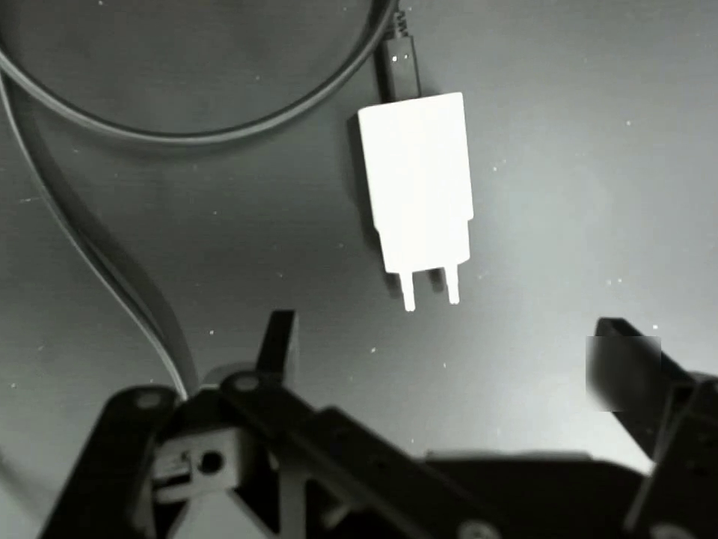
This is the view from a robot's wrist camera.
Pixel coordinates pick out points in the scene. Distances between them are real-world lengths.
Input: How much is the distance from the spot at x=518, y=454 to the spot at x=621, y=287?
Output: 0.092 m
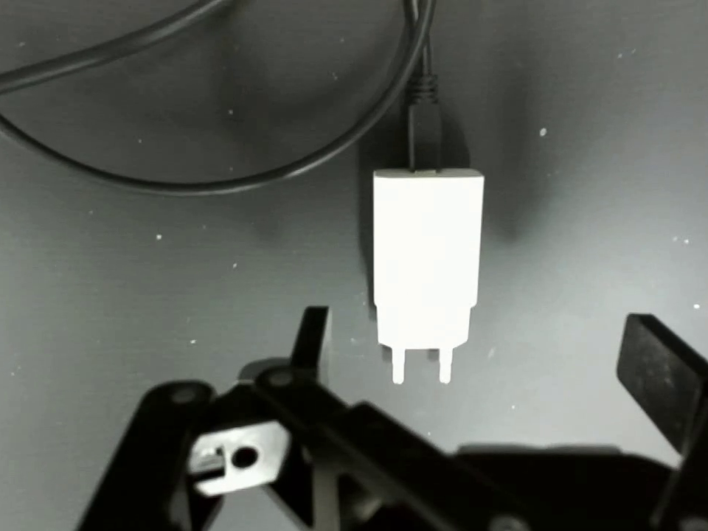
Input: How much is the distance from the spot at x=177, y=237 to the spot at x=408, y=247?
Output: 0.091 m
